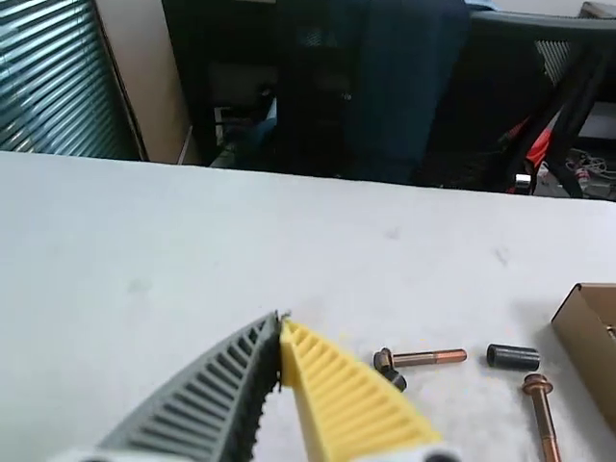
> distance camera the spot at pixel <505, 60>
roughly 0.557 m
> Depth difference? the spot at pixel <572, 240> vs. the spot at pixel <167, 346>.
roughly 0.144 m
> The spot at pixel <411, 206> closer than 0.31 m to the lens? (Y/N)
N
